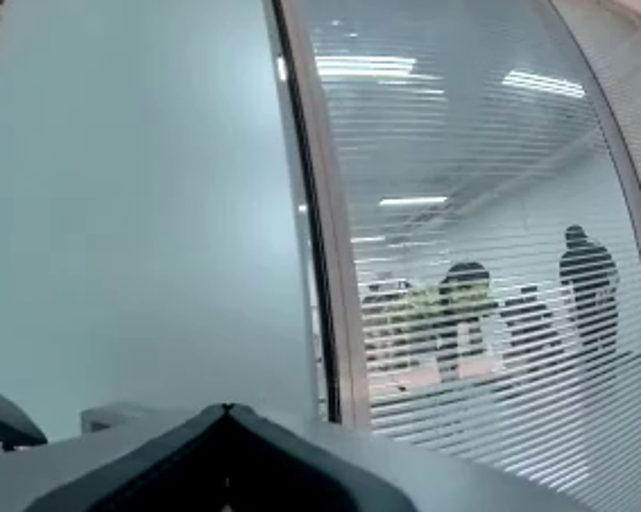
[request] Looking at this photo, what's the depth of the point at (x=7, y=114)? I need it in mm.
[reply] 555
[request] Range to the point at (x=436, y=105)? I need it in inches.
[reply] 33.8
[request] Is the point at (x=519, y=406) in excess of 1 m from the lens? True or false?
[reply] False
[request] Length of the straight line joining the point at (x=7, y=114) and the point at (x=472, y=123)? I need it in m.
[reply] 1.177
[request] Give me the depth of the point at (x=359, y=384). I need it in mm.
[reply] 615
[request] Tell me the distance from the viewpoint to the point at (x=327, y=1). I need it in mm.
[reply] 856
